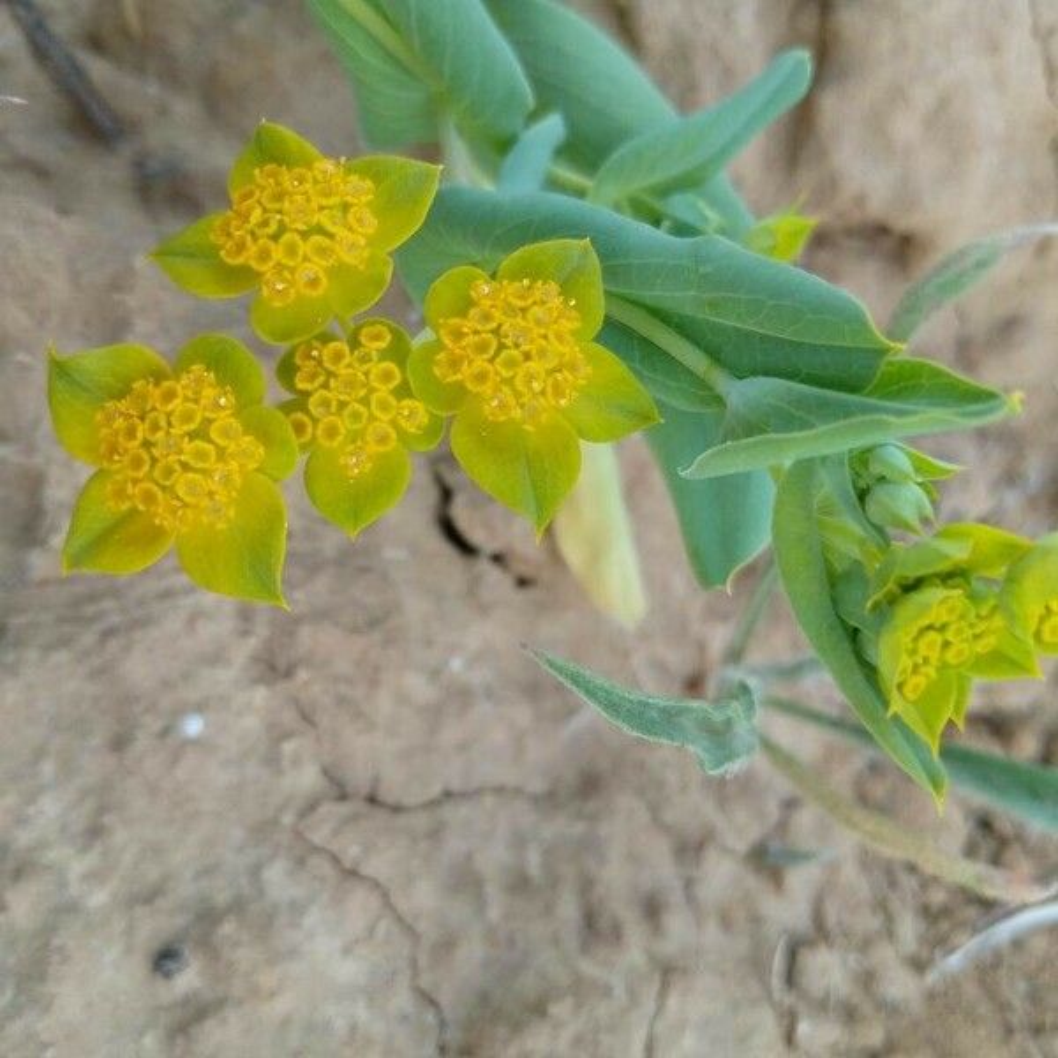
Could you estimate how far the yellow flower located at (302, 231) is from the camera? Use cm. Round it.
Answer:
14 centimetres
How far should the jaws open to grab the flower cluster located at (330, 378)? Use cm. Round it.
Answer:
4 centimetres
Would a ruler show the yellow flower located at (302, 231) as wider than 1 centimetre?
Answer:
yes
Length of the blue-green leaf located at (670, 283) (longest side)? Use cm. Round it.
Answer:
4 centimetres
